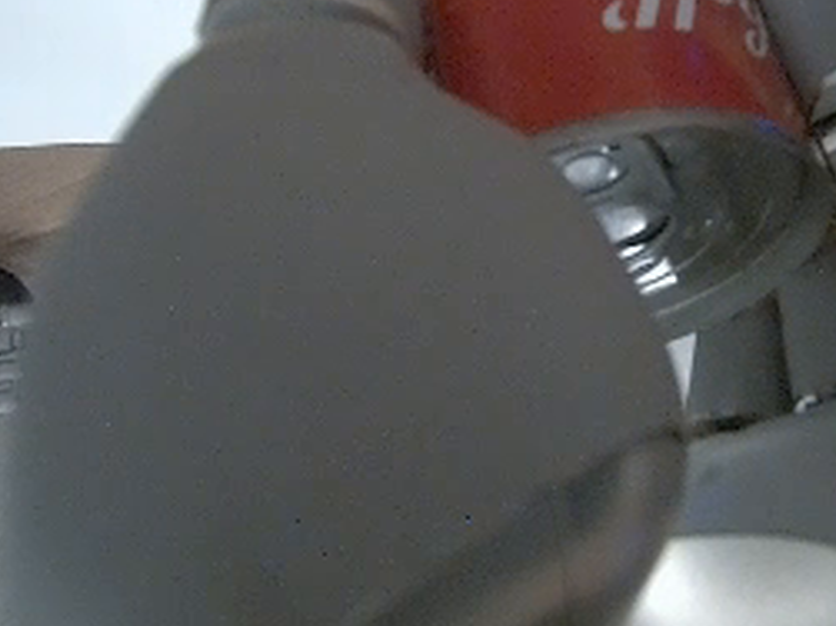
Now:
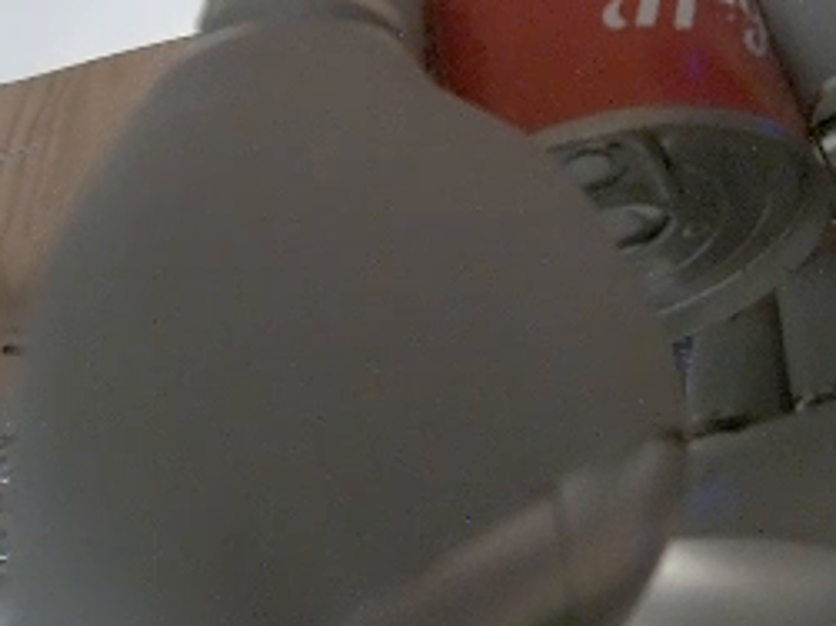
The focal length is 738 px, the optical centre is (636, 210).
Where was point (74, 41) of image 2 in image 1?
[58, 133]
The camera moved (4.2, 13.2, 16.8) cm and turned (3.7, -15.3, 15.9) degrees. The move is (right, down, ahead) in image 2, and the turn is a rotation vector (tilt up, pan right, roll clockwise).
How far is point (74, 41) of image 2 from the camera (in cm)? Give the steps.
In image 1: (58, 133)
Lens distortion: small, but non-square pixels can throw off triangulation
Depth by eye ≈ 32.2 cm
